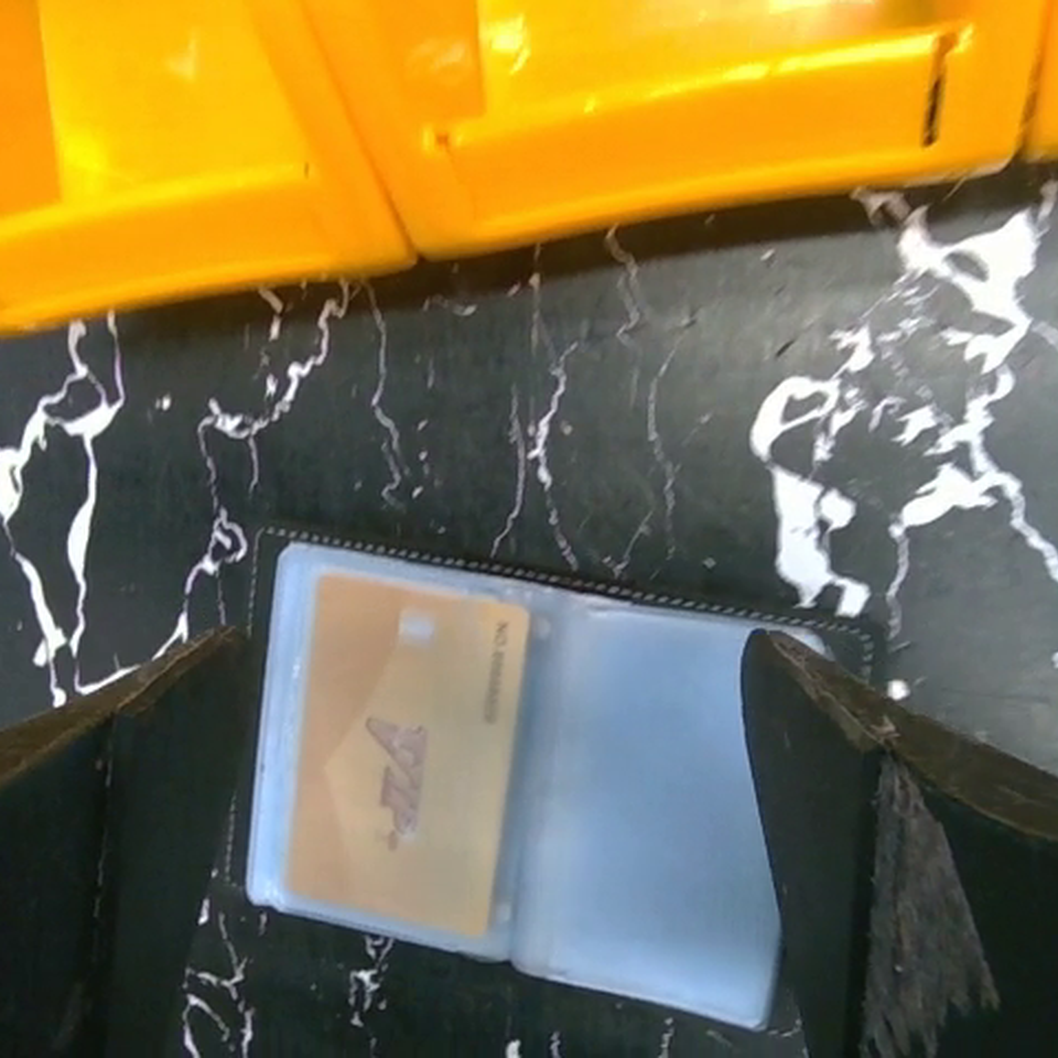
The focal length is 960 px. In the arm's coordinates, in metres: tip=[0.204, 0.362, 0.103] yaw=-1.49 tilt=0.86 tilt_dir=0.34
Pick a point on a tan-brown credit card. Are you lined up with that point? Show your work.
Tan-brown credit card: pixel (404, 750)
Spot straight below the gripper: (601, 595)
Error right in the image ~ -0.049 m
Error up in the image ~ -0.040 m
Image right, in the arm's axes = (cos(yaw), sin(yaw)) = (cos(-1.49), sin(-1.49)) = (0.081, -0.997)
Image up, in the arm's axes = (-sin(yaw), cos(yaw)) = (0.997, 0.081)
Move = error right * image right + error up * image up = -0.049 * (0.081, -0.997) + (-0.040) * (0.997, 0.081) = (-0.044, 0.046) m
Goal = tip + move = (0.204, 0.362) + (-0.044, 0.046) = (0.160, 0.408) m
Distance to move = sqrt((-0.044)**2 + 0.046**2) = 0.064 m
Lined up (within 0.02 m)? 0.064 >= 0.02, so no
